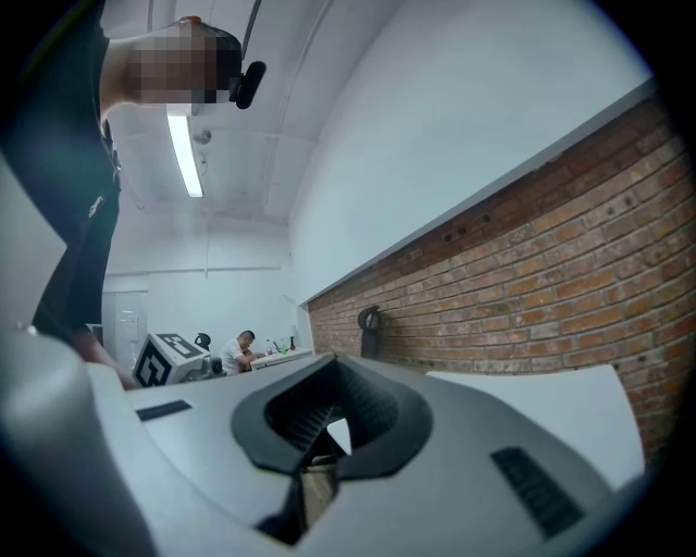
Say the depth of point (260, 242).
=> 104.5in.
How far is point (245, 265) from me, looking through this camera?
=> 95.5in.
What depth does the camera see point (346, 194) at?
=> 45.8in.
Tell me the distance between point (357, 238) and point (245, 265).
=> 85.6in.
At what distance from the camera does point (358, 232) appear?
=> 42.1in.
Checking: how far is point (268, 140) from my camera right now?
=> 59.0in.
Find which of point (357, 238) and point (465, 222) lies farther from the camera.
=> Point (357, 238).
